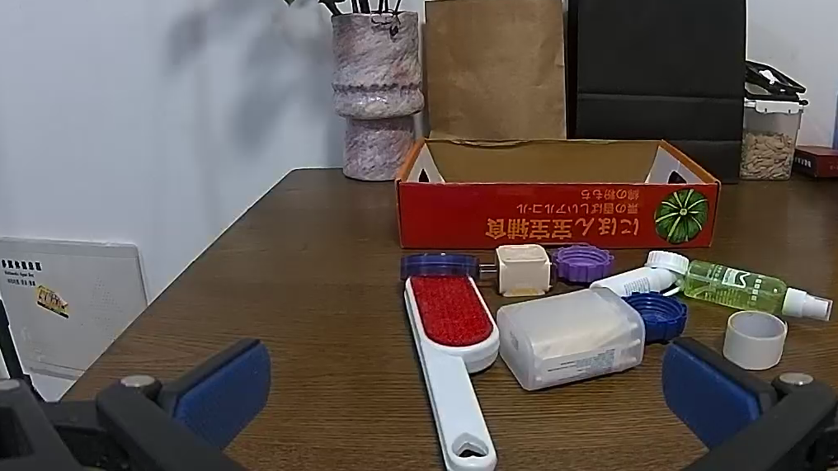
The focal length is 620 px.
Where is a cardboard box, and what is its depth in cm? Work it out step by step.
Location: (463, 194)
Opposite edges: (397, 194), (717, 195)
Span in pixels = sqrt((717 - 397)^2 + (195 - 194)^2) = 320 px
Physical span ≈ 32.5 cm
Depth = focal length * physical span / span in pixels = 620 * 32.5 / 320 = 63.0 cm
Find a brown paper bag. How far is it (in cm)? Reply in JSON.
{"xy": [491, 49], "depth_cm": 88.0}
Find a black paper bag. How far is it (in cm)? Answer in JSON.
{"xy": [656, 30], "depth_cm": 81.9}
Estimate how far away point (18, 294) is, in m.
1.074
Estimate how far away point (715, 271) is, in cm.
48.1
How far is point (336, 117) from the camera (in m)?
0.975
